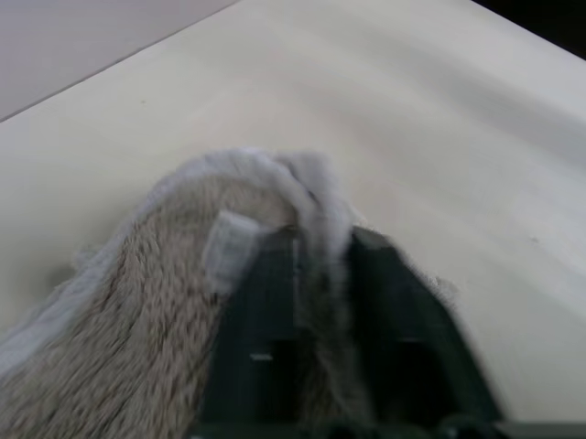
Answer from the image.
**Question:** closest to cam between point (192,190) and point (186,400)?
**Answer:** point (186,400)

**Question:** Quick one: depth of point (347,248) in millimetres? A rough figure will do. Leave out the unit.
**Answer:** 92

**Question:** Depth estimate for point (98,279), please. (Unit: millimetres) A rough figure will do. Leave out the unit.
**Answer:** 94

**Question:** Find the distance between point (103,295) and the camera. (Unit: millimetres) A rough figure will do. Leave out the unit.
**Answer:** 91

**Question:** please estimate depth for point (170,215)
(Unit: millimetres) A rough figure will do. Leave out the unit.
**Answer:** 101

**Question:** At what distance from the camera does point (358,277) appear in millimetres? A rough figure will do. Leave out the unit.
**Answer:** 83

